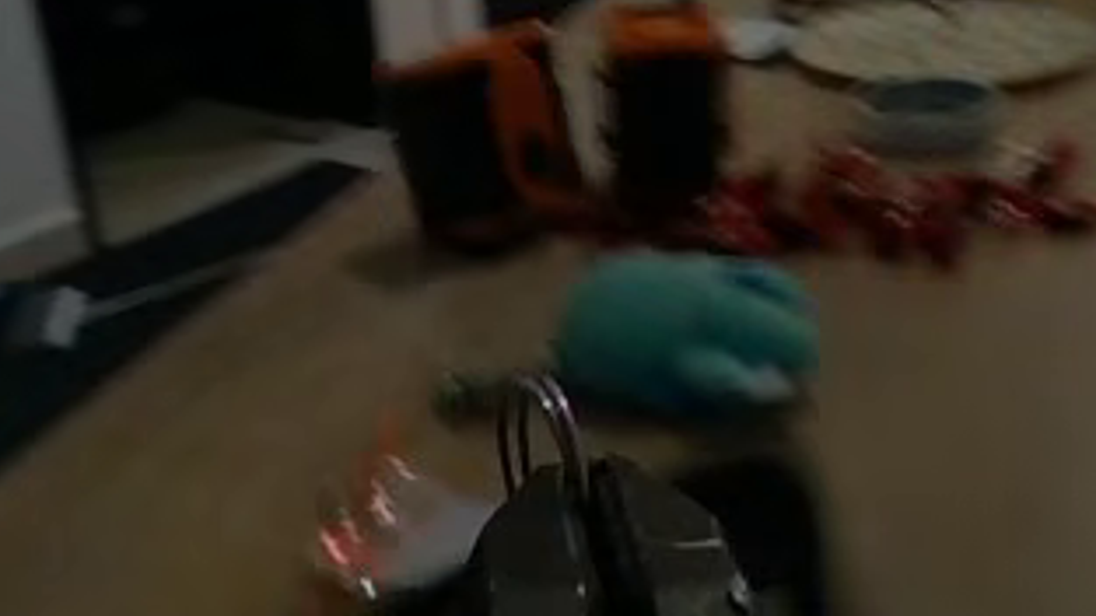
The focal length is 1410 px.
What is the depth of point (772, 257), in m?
0.657
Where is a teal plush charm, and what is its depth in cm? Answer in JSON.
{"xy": [667, 330], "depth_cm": 52.4}
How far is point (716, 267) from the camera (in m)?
0.547
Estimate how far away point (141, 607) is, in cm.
44.4
